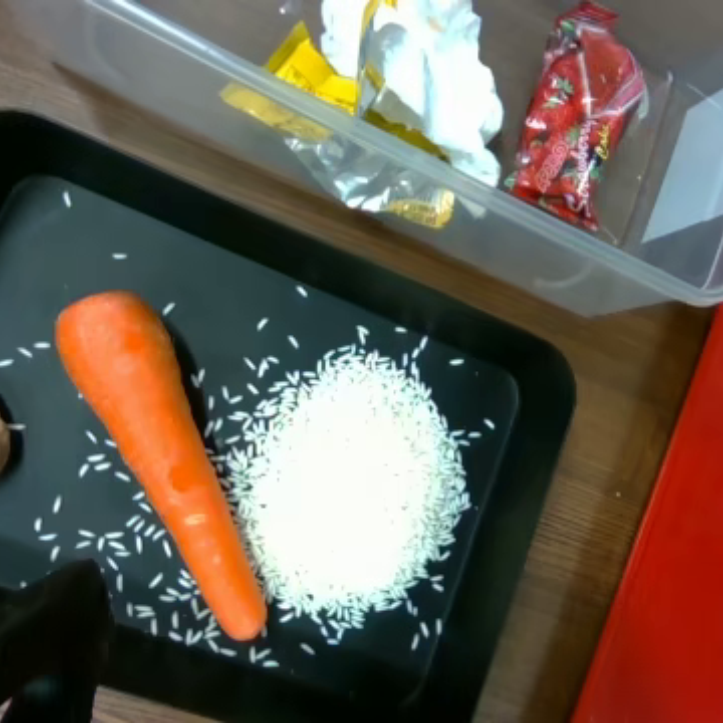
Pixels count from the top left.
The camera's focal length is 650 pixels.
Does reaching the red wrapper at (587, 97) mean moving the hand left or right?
Right

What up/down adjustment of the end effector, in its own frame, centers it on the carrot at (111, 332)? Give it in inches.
1.0 inches down

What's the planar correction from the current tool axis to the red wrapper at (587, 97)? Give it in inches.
3.1 inches right / 1.9 inches up

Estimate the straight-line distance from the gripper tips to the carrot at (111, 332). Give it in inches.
Around 7.7 inches

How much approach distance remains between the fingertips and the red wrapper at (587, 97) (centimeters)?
Around 27.7 centimeters

